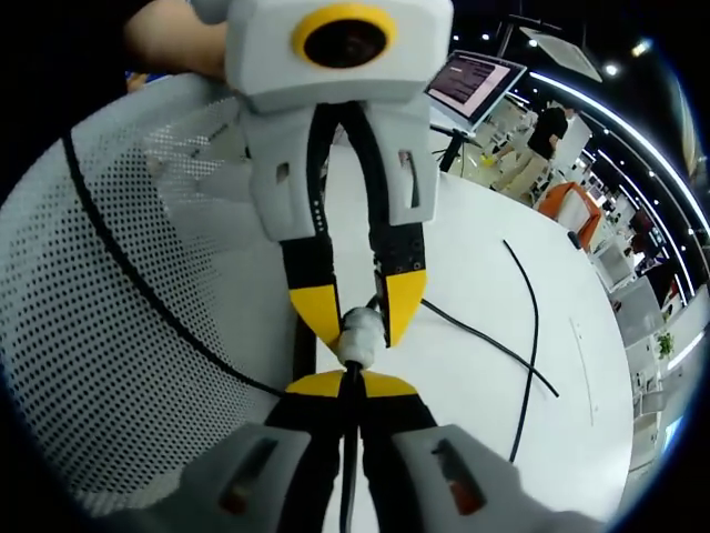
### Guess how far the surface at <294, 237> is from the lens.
3.9 inches, roughly.

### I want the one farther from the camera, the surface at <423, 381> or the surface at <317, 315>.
I'd go with the surface at <423, 381>.

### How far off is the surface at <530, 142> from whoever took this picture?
Close to 79.3 inches.

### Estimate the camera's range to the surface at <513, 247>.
It's roughly 17.8 inches from the lens.

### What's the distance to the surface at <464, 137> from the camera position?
Its depth is about 17.2 inches.

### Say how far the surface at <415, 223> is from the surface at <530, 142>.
I'd say 130.2 inches.

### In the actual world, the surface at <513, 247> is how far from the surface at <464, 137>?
About 10.9 inches.

